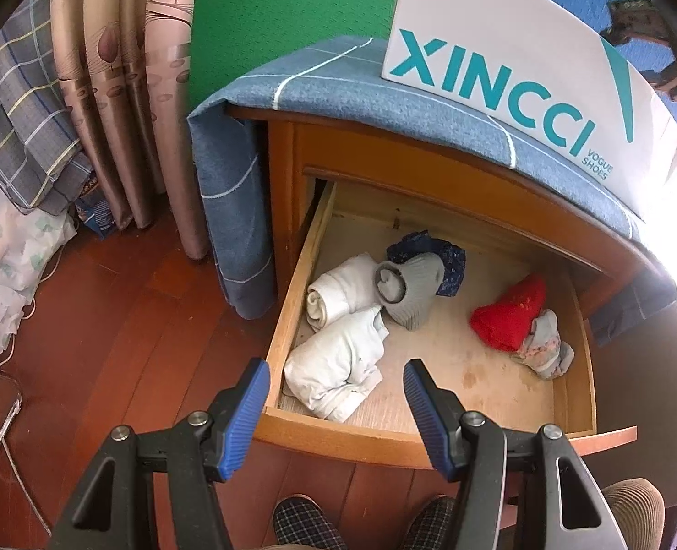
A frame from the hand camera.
<question>how far away is the surface at (332, 271) from the camera in this shot
Measure in meters. Number only.</question>
<answer>0.287</answer>
<question>What's the distance from my viewpoint to the surface at (368, 229) in meters? Number only.</question>
<answer>0.388</answer>
<question>Okay, the surface at (432, 53) versus the surface at (369, 232): which one's closer to the camera?</question>
<answer>surface at (432, 53)</answer>
<question>Would the surface at (250, 379) be farther from the viewpoint than the surface at (302, 139)? (yes/no)</question>
<answer>No</answer>
<question>distance camera the surface at (206, 181)
Measure in meters. Number only.</question>
<answer>0.180</answer>
<question>Let me check the distance from the surface at (432, 53) to the surface at (206, 181). Measure in meters. Number only.</question>
<answer>0.185</answer>
<question>distance the surface at (369, 232) and the surface at (302, 139)
Measure in meters. Number only.</question>
<answer>0.197</answer>
